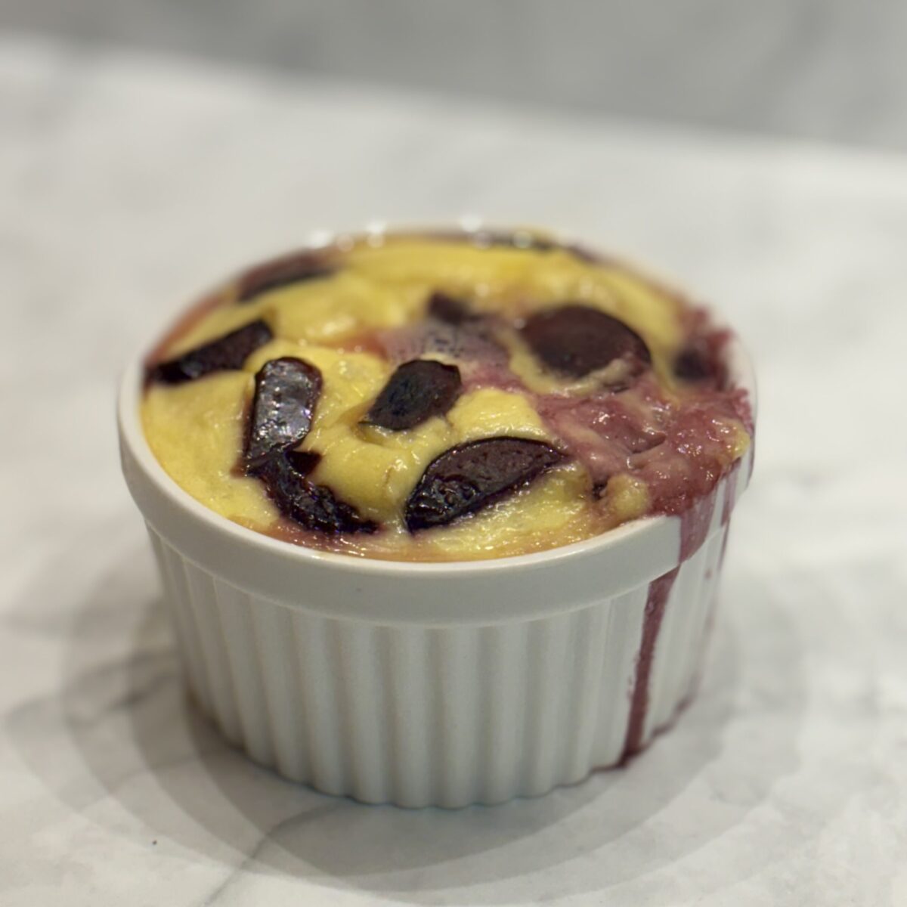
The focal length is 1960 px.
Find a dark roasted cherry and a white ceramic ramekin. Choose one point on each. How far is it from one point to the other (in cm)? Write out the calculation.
Dark roasted cherry: at (475, 479), depth ≈ 26.5 cm
White ceramic ramekin: at (436, 644), depth ≈ 26.8 cm
Gap in the image plane ≈ 2.3 cm
Depth gap = 26.8 − 26.5 = 0.3 cm
Distance = √(gap in the image plane² + depth gap²) = √(2.3² + 0.3²) = 2.3 cm
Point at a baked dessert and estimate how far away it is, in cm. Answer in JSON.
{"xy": [445, 399], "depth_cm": 27.6}
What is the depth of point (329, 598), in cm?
26.1
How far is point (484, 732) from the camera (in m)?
0.279
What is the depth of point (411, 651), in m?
0.268
